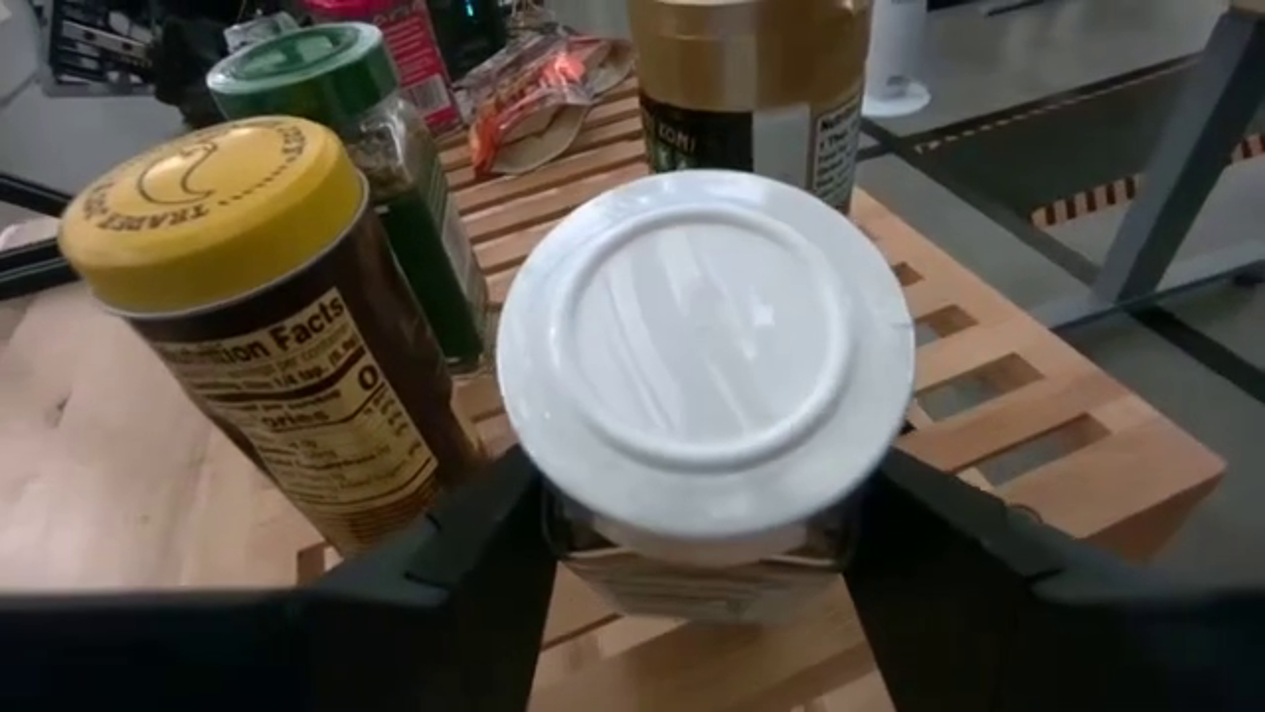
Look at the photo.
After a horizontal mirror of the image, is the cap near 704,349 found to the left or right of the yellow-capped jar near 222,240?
left
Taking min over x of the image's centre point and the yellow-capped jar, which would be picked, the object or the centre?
the object
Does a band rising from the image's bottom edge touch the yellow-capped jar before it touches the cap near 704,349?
no
